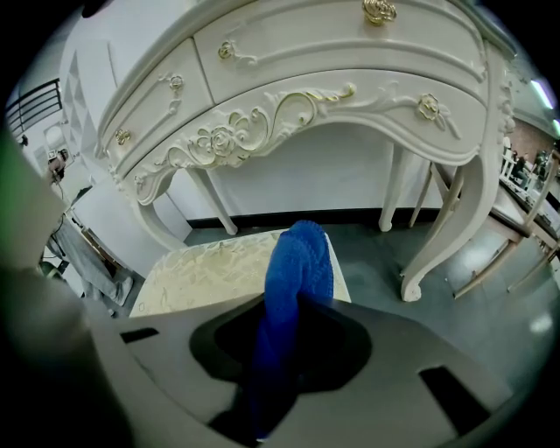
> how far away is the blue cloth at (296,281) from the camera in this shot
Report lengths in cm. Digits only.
9.3
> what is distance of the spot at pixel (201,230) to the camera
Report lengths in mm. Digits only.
1029
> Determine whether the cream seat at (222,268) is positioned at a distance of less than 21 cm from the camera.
yes
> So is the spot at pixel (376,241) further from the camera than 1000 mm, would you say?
no
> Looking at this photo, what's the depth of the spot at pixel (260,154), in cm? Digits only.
16.5
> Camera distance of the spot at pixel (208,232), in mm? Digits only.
987
